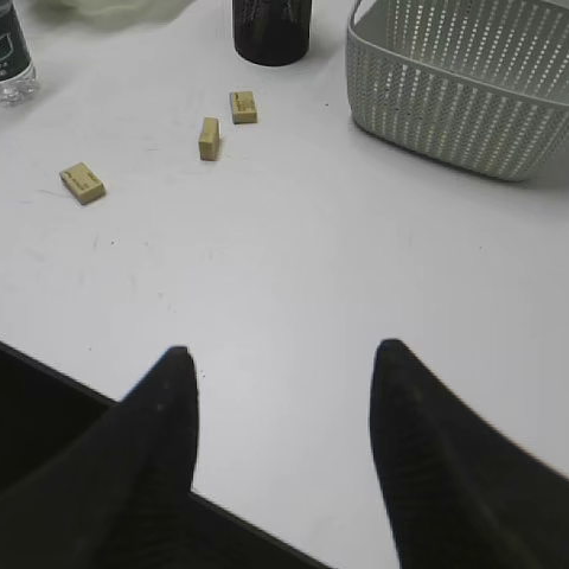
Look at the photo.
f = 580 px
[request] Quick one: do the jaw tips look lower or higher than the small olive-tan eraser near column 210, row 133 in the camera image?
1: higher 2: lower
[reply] 2
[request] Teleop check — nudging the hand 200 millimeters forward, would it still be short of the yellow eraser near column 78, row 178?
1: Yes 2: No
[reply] 1
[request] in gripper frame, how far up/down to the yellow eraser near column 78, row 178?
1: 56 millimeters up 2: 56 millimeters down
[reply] 2
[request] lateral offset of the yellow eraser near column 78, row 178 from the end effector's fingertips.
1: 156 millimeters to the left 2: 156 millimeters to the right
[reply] 1
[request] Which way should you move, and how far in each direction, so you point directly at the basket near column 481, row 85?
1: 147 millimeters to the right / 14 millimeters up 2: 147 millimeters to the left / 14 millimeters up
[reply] 1
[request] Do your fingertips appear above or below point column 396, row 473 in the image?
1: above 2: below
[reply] 1
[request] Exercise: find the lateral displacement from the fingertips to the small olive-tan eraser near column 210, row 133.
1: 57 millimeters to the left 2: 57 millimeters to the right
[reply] 1
